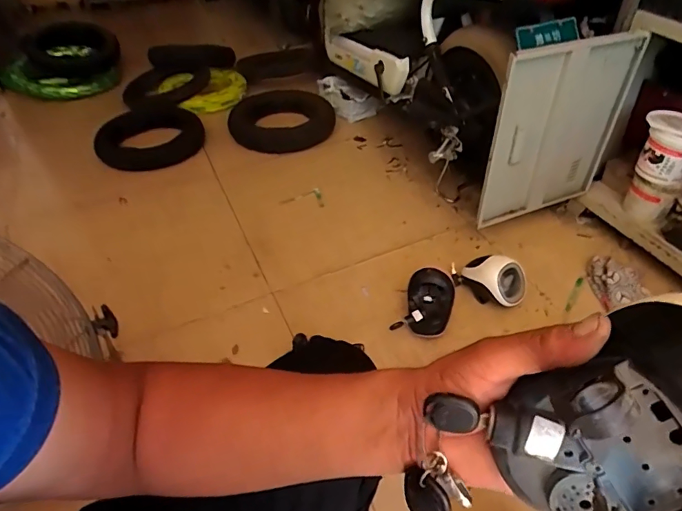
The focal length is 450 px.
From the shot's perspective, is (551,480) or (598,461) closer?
(598,461)

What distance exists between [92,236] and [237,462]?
1.429m

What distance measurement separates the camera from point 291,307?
3.749 ft

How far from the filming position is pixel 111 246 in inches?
58.39

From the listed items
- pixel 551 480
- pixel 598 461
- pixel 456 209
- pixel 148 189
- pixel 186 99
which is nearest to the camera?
pixel 598 461

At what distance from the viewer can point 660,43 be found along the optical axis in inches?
40.78

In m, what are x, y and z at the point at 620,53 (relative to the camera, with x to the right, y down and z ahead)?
(0.624, -0.451, 0.970)

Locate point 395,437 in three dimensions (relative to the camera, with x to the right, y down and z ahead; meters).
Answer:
(0.035, 0.116, 0.288)

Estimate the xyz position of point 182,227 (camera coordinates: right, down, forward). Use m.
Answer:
(-0.485, -0.087, 1.438)

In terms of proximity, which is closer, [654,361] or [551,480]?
[654,361]

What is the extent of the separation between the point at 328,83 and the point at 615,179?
109.5 cm

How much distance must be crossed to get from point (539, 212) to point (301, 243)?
0.705 metres

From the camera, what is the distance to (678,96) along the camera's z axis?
1.082m

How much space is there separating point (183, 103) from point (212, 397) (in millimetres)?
1659

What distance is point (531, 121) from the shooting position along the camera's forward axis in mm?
1001

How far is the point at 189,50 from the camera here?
174.4 cm

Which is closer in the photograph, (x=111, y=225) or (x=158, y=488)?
(x=158, y=488)

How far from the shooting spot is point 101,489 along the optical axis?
0.331 m

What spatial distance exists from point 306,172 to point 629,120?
95.1cm

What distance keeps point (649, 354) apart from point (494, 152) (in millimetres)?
884

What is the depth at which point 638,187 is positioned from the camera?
1.086 metres

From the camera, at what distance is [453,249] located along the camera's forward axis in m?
1.228

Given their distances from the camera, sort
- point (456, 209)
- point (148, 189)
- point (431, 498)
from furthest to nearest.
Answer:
point (148, 189), point (456, 209), point (431, 498)
